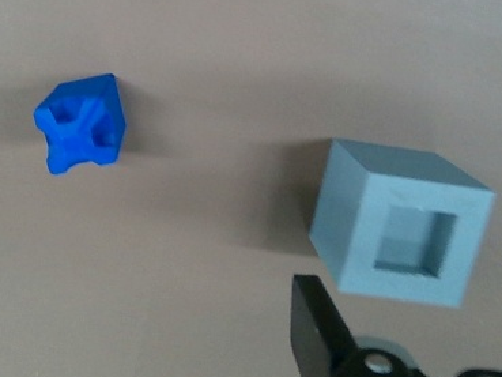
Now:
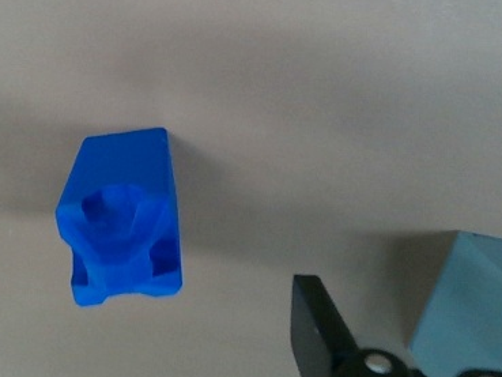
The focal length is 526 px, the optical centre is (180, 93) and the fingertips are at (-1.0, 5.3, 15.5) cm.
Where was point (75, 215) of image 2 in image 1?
[47, 114]
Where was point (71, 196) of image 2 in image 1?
[44, 105]
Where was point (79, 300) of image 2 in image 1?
[51, 169]
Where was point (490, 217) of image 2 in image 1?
[355, 126]
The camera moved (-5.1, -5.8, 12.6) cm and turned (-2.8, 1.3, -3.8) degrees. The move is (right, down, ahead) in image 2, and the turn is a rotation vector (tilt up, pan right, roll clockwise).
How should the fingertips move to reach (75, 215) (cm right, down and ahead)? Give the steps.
Match in image 1: (47, 114)
Lens distortion: small
With the camera's turn undone = (47, 114) rotated by (2.8, -1.3, 3.8) degrees = (34, 79)
Parallax in y = 79 - 215 = -136 px
Pixels from centre = 79 - 93 = -14 px
Depth = (focal length · move down - pixels from centre · move ahead) / parallax = (526 · (-5.8) - (-14) · 12.6) / (-136) = (-3050.8 - (-176.4)) / (-136) = -2874.4 / (-136) = 21.1 cm
Right of the camera = (x - centre x) · depth / focal length = (75 - 180) · 21.1 / 526 = -4.2 cm
Down from the camera = (y - centre y) · depth / focal length = (215 - 93) · 21.1 / 526 = 4.9 cm
Offset = (right, down, depth) - fingertips = (-4.2, 4.9, 21.1) - (-1.0, 5.3, 15.5) = (-3.2, -0.4, 5.6) cm
Between the fingers? no
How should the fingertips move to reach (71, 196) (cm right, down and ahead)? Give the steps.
Match in image 1: (44, 105)
Lens distortion: small
With the camera's turn undone = (44, 105) rotated by (2.8, -1.3, 3.8) degrees = (31, 70)
Parallax in y = 70 - 196 = -126 px
Pixels from centre = 70 - 93 = -23 px
Depth = (focal length · move down - pixels from centre · move ahead) / parallax = (526 · (-5.8) - (-23) · 12.6) / (-126) = (-3050.8 - (-289.8)) / (-126) = -2761 / (-126) = 21.9 cm
Right of the camera = (x - centre x) · depth / focal length = (71 - 180) · 21.9 / 526 = -4.5 cm
Down from the camera = (y - centre y) · depth / focal length = (196 - 93) · 21.9 / 526 = 4.3 cm
Offset = (right, down, depth) - fingertips = (-4.5, 4.3, 21.9) - (-1.0, 5.3, 15.5) = (-3.5, -1.0, 6.4) cm
Between the fingers? no
